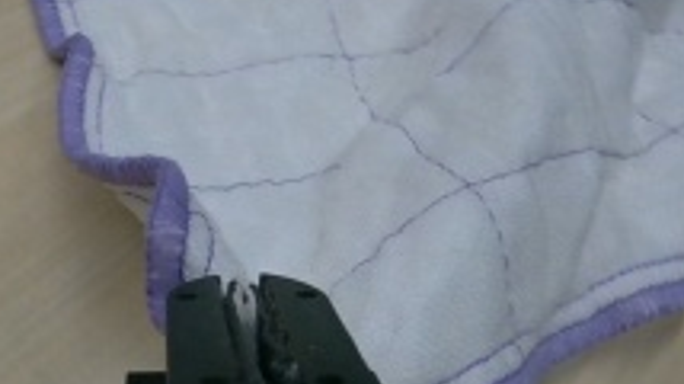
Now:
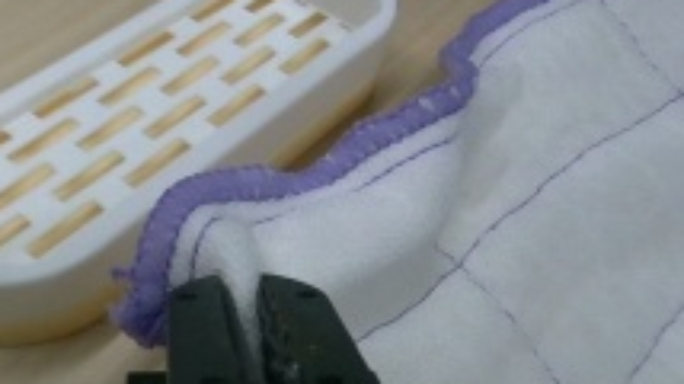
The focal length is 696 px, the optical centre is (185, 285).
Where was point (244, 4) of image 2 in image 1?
out of view
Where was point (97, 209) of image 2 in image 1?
out of view
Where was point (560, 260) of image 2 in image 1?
out of view
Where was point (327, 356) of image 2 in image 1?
on the gripper
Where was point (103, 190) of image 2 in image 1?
out of view
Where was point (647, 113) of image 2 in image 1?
out of view
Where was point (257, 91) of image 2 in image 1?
out of view
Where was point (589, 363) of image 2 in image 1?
out of view
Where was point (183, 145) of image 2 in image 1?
out of view
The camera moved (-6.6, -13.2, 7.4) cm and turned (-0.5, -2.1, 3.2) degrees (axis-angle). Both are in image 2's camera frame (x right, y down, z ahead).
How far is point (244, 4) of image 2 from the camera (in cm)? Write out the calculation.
Match in image 1: out of view, so can't triangulate
Depth ≈ 22.2 cm
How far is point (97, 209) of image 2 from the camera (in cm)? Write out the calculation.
Match in image 1: out of view, so can't triangulate
Depth ≈ 17.2 cm
